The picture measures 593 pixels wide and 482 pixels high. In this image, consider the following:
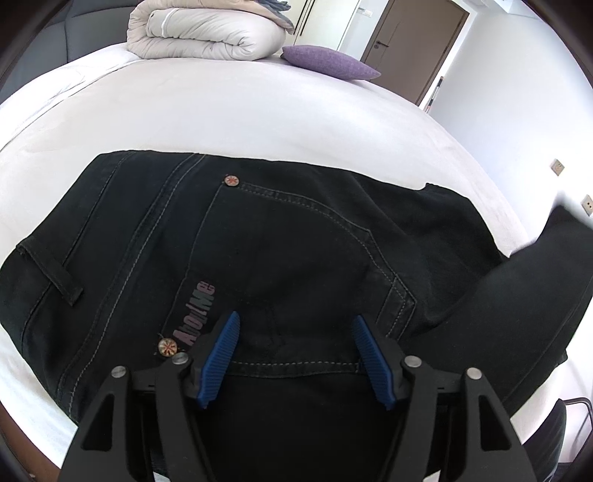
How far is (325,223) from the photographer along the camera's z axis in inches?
6.07

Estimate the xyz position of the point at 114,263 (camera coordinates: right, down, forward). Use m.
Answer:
(-0.110, 0.005, 0.107)

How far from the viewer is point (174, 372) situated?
6.4 centimetres

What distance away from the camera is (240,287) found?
4.97 inches

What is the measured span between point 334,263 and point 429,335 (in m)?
0.081

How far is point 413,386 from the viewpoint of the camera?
6.1cm

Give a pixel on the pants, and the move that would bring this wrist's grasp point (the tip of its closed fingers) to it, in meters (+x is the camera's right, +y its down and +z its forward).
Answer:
(281, 255), offset (-0.008, -0.035, 0.007)

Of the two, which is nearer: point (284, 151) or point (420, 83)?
point (284, 151)

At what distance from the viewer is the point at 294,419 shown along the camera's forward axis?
3.74 inches

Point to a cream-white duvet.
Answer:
[208,35]

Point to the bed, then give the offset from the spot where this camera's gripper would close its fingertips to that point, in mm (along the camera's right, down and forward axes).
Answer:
(259,111), offset (-56, -255, 166)

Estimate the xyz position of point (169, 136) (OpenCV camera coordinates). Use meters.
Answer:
(-0.148, -0.139, 0.212)

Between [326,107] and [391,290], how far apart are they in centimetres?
39.7

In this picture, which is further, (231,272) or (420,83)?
(420,83)

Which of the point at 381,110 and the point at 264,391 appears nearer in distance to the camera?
the point at 264,391

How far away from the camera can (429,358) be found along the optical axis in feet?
0.379

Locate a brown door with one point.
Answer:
[414, 44]

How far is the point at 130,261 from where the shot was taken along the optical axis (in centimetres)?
11.1

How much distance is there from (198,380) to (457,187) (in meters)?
0.476

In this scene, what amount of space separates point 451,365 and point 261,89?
50.4 cm

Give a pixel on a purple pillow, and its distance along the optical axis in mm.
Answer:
(329, 66), 662 mm

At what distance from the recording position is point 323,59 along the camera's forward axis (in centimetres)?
63.7
